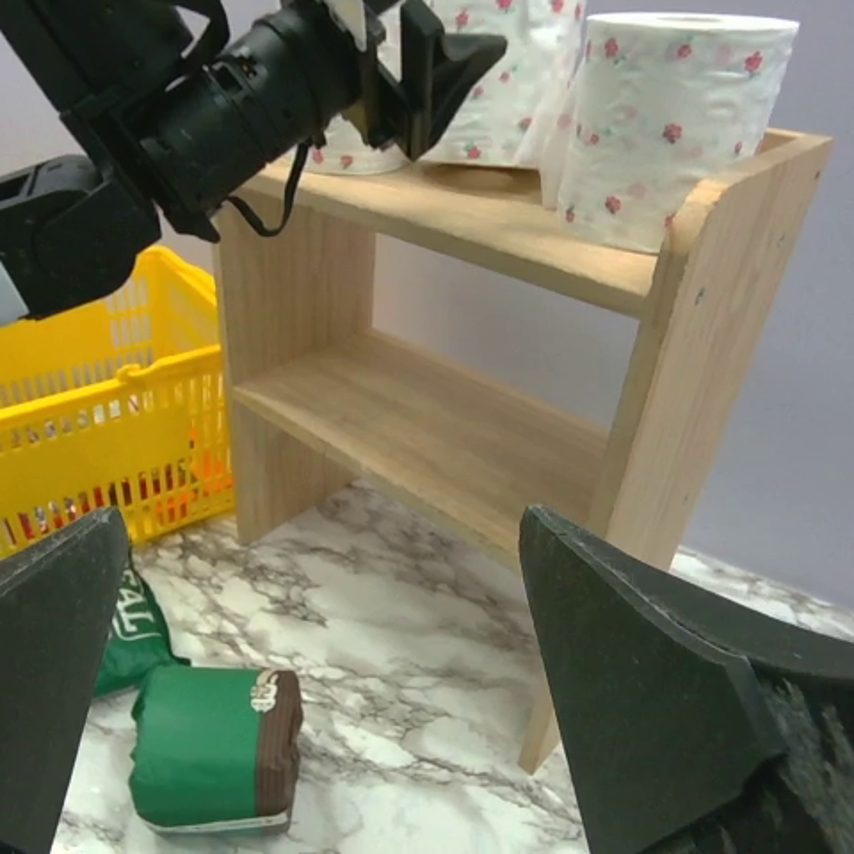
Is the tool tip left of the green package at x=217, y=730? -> No.
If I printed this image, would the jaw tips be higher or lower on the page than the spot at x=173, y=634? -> Higher.
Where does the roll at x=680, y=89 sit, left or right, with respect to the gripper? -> right
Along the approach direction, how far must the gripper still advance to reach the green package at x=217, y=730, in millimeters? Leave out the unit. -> 79
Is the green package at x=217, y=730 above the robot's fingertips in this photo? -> No.
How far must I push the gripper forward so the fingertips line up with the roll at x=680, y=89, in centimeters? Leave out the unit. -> 28.0
